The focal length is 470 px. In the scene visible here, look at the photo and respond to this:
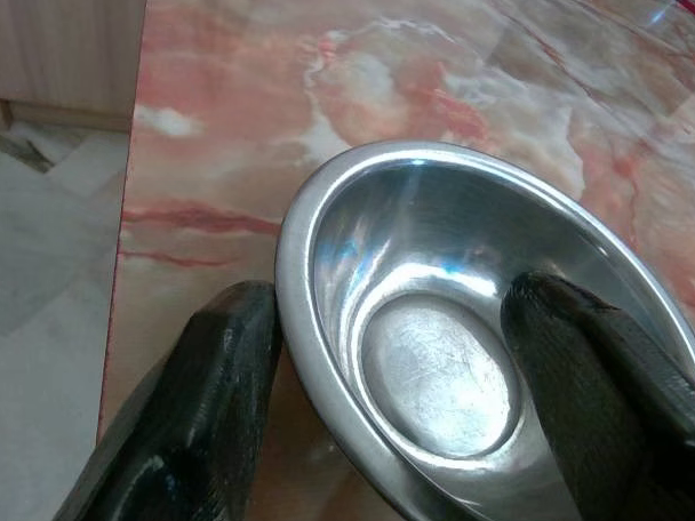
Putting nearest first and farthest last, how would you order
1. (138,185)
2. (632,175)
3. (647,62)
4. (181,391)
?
1. (181,391)
2. (138,185)
3. (632,175)
4. (647,62)

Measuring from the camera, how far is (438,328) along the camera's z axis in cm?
15.0

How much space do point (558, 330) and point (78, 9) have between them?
1067 mm

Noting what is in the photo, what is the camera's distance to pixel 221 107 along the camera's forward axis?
193 millimetres

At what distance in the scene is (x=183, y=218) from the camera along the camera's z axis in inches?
5.95

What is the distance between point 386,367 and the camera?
0.135 metres

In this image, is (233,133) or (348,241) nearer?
(348,241)

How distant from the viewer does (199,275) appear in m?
0.140

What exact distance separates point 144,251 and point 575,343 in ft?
0.388

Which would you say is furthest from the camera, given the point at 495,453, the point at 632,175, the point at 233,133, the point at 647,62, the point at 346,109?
the point at 647,62

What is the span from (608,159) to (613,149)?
1.9 centimetres

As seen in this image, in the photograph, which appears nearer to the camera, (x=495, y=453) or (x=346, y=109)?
(x=495, y=453)

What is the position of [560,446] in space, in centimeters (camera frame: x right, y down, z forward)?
(3.8, 3.3, 8.0)

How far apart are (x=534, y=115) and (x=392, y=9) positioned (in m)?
0.125

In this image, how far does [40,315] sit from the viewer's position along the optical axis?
84.8cm

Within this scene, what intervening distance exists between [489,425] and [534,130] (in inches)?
7.90

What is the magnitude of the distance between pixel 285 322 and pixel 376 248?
60 mm

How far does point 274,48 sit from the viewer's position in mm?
235

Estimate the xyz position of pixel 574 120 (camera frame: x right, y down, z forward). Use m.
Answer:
(0.152, -0.094, 0.306)

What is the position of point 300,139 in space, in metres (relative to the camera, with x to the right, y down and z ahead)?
(-0.020, -0.050, 0.196)

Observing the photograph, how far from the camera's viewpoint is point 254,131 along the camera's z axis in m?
0.190

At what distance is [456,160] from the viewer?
13.9 cm
